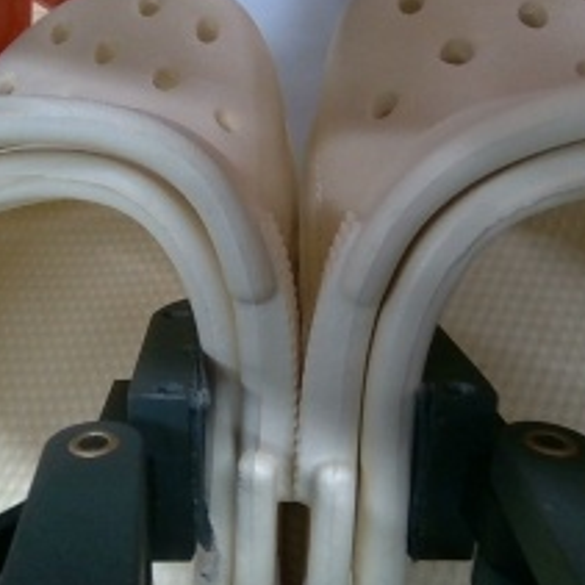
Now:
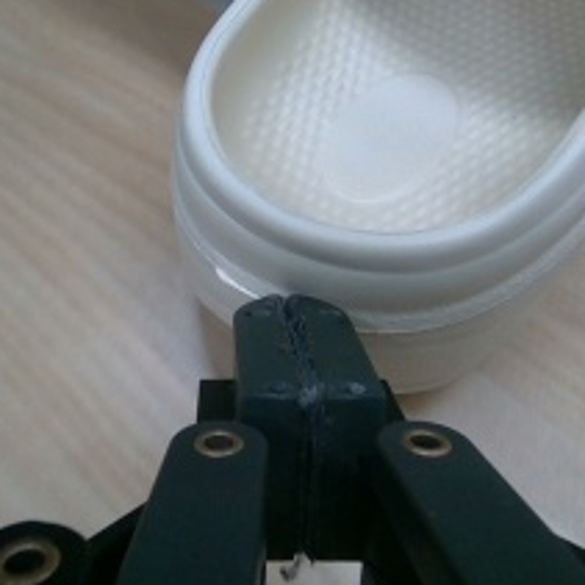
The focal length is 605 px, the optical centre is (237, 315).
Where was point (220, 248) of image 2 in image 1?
out of view
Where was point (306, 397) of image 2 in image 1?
on the gripper
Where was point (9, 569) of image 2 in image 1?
on the gripper
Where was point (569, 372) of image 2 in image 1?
out of view
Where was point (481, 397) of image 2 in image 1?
out of view
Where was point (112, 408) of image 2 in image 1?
out of view
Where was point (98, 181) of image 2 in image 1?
out of view
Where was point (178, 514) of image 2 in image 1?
on the gripper
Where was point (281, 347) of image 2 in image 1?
on the gripper
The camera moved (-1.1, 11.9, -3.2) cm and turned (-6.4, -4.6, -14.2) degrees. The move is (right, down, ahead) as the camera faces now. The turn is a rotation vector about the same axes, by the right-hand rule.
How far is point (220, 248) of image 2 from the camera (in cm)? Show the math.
In image 1: out of view, so can't triangulate
Depth by eye: about 10.0 cm
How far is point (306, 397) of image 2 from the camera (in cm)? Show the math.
In image 1: it moves with the camera, so can't triangulate
Depth by eye: about 7.7 cm
